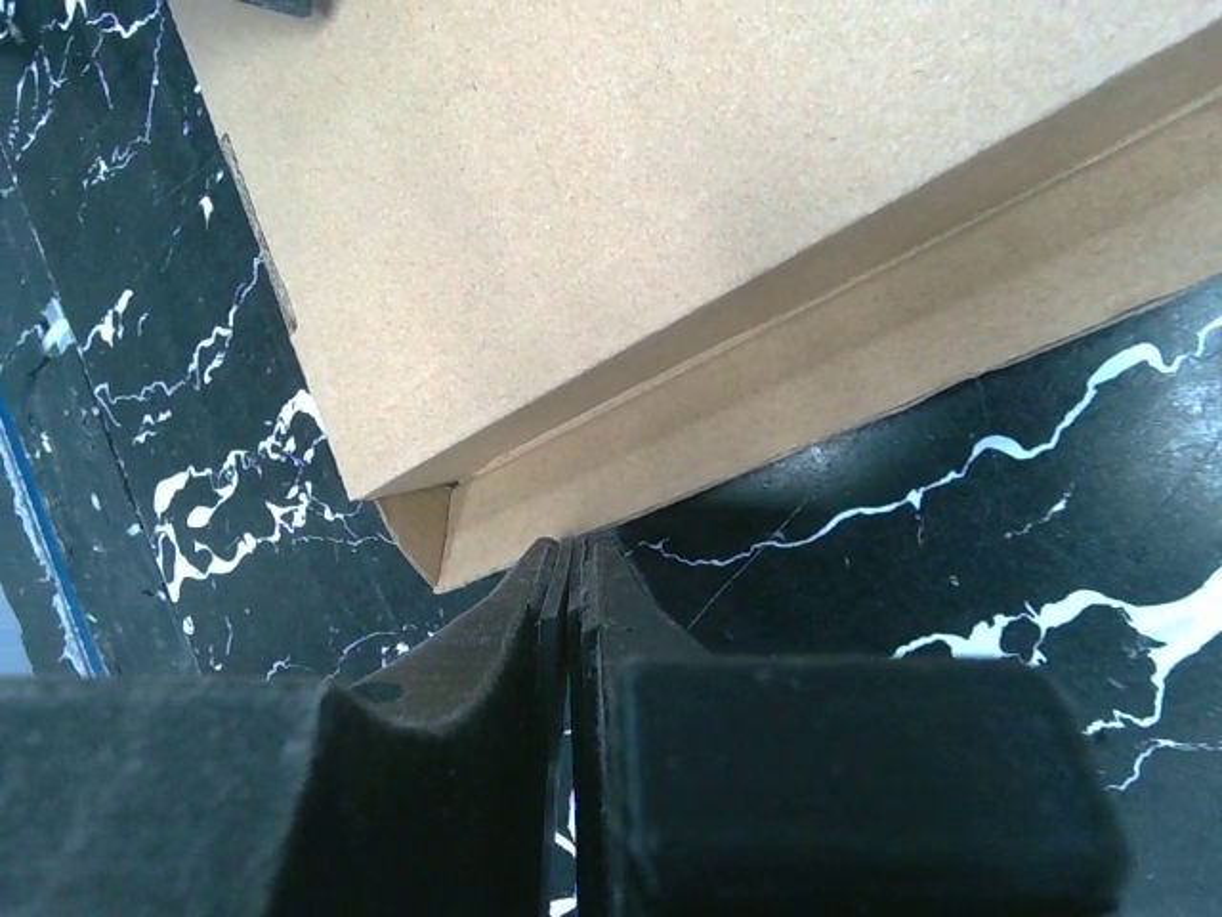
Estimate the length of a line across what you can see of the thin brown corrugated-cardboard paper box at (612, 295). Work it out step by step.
Real size ~ 16.1 cm
Edges: (289, 295), (1158, 295)
Size in the image = 1158 - 289 = 869 px
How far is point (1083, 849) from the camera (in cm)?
2.9
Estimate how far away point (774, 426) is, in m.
0.14
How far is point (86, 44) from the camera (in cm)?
25.0
